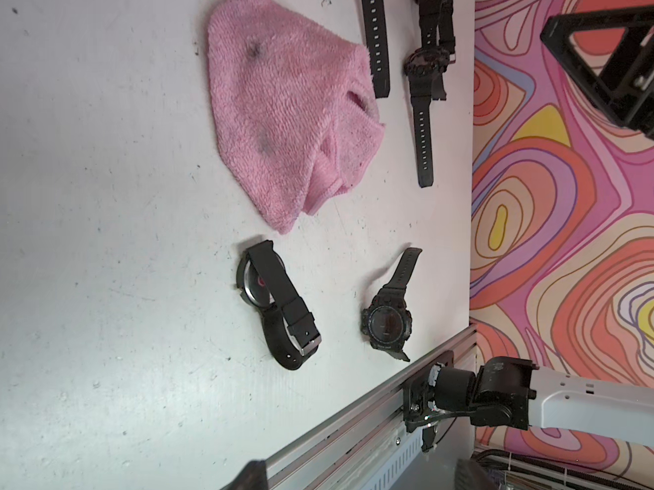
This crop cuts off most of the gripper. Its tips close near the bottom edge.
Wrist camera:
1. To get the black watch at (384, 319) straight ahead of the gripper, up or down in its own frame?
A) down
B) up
A
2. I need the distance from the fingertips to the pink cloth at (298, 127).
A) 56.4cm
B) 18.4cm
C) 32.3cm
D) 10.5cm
B
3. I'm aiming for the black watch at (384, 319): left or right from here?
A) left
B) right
B
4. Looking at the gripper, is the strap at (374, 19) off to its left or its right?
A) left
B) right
B
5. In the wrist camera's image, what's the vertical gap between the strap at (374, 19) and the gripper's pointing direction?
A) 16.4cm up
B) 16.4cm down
A
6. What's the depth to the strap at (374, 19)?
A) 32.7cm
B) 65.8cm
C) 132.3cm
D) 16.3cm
A
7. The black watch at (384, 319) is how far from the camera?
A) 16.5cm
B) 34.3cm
B
